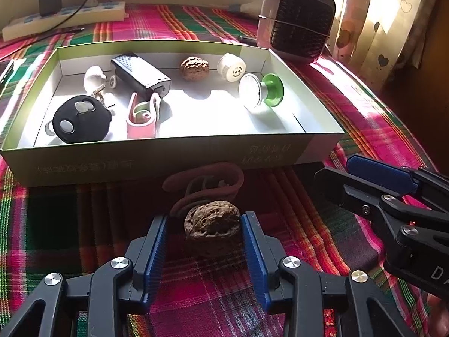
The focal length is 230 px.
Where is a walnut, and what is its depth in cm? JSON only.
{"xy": [212, 226], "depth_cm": 10.9}
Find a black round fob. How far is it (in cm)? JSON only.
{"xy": [81, 120], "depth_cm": 14.2}
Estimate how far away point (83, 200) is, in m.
0.128
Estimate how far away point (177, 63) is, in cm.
23.7
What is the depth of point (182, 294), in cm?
10.5
